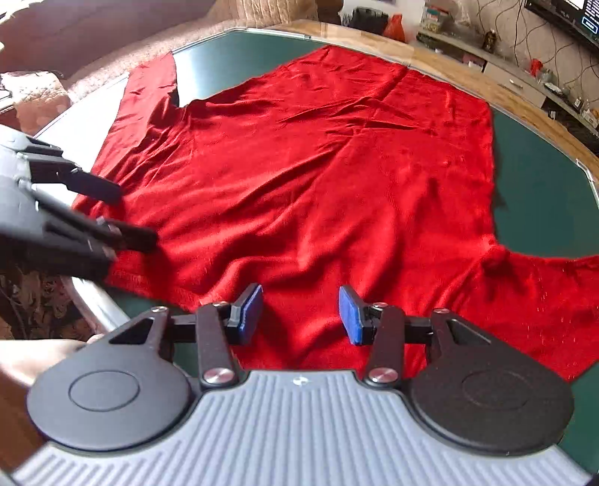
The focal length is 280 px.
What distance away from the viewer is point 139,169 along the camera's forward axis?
0.737 ft

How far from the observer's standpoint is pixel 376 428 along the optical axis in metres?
0.04

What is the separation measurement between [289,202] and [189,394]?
6.80 inches

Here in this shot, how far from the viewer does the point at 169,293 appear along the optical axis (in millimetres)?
169

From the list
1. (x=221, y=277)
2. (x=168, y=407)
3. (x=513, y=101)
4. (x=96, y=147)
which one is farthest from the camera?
(x=513, y=101)

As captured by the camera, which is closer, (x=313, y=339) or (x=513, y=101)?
(x=313, y=339)

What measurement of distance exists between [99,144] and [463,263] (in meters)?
0.39

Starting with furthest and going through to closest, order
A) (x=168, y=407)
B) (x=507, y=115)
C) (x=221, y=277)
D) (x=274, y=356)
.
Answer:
(x=507, y=115) > (x=221, y=277) > (x=274, y=356) > (x=168, y=407)

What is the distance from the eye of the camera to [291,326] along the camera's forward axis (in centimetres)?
15.9

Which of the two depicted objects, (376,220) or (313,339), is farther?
(376,220)

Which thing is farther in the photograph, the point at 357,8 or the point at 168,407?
the point at 357,8

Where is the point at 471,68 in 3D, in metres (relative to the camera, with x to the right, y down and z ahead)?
(0.442, -0.428, 0.541)

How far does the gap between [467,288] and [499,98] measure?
53.6cm

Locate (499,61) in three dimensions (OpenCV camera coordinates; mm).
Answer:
(1315, -1137, 1248)

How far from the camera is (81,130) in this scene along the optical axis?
0.885ft

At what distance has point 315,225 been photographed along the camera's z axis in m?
0.20

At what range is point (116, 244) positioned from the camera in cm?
15.2

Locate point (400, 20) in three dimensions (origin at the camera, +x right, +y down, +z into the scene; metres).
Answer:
(0.704, -1.523, 1.492)

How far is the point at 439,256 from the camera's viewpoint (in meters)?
0.19

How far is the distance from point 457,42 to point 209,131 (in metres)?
1.95

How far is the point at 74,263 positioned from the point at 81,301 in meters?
0.08

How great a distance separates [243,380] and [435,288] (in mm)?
158

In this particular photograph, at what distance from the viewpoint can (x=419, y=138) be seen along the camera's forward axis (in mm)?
275
